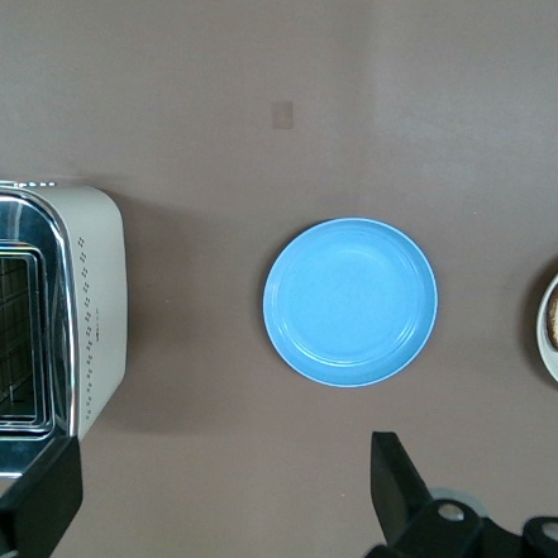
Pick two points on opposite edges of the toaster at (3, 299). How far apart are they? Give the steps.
Physical span ≈ 24.8 cm
Opposite edges: (3, 181), (3, 476)
Span in the image = 476 - 181 = 295 px
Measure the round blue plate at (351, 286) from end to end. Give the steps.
Physical span ≈ 19.8 cm
Opposite edges: (263, 302), (437, 302)
Span in the image = 437 - 263 = 174 px
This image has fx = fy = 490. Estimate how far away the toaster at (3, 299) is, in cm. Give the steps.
Distance = focal length * physical span / span in the image = 490 * 24.8 / 295 = 41.2 cm
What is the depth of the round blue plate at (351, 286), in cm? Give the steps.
Distance = focal length * physical span / span in the image = 490 * 19.8 / 174 = 55.8 cm
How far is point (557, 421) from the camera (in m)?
0.61
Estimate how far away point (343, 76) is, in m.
0.54
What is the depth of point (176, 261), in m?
0.57
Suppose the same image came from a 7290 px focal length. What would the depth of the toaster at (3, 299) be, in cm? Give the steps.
Distance = focal length * physical span / span in the image = 7290 * 24.8 / 295 = 612.9 cm
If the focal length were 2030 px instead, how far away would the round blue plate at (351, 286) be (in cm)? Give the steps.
Distance = focal length * physical span / span in the image = 2030 * 19.8 / 174 = 231.0 cm
